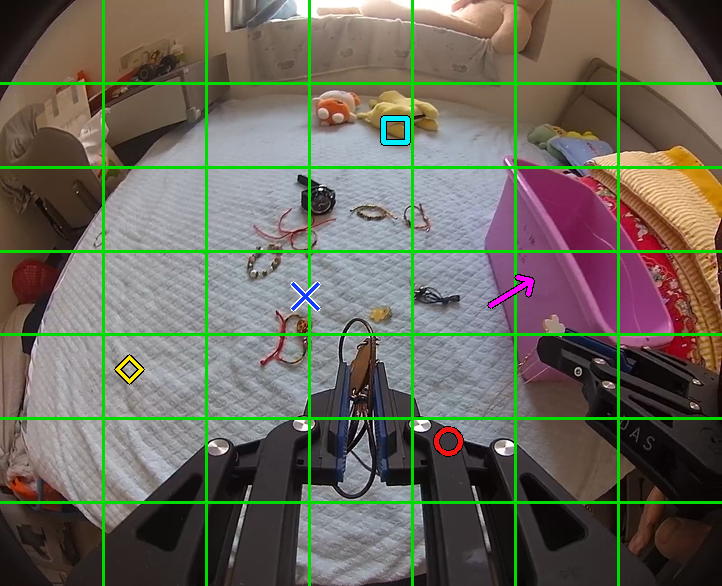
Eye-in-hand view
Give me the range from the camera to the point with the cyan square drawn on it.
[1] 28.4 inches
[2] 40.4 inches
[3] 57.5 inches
[1]
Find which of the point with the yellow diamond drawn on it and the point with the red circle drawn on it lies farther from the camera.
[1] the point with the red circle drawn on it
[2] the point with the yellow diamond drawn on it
[2]
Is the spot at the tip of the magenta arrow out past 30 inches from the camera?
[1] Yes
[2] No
[2]
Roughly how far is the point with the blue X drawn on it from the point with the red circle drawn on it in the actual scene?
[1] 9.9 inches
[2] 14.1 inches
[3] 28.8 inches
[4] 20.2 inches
[2]
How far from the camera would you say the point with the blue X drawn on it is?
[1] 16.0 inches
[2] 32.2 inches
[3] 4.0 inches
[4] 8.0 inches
[1]
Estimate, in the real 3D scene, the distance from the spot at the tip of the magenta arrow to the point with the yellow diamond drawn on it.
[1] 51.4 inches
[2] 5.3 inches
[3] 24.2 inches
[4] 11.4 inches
[3]
